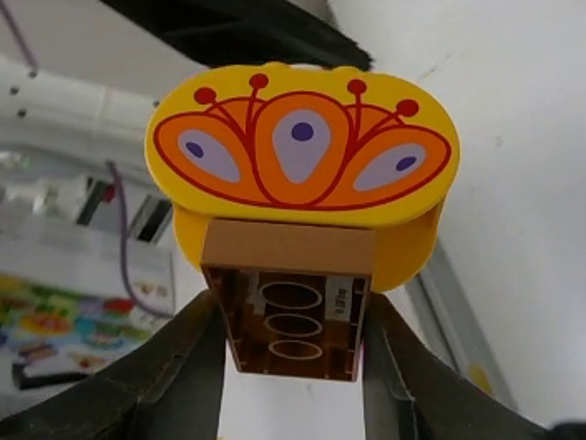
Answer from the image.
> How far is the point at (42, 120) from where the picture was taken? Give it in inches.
20.7 in.
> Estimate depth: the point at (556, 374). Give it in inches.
15.1 in.
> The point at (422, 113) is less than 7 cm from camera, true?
No.
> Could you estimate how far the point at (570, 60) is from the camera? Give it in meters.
0.440 m.
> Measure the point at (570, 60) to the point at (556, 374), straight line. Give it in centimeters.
21.3 cm.
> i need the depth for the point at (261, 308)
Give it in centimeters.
13.8 cm.
